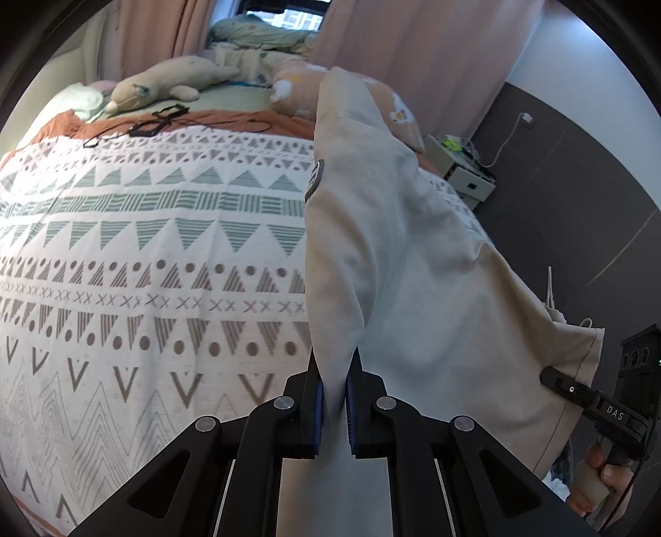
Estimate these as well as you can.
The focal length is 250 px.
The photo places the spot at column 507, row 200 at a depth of 1.280 meters.
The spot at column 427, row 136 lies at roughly 1.369 meters from the camera.
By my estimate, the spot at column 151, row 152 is 0.435 meters from the camera.
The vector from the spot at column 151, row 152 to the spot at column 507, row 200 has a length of 1.790 meters.
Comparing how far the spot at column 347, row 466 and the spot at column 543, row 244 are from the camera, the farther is the spot at column 543, row 244.
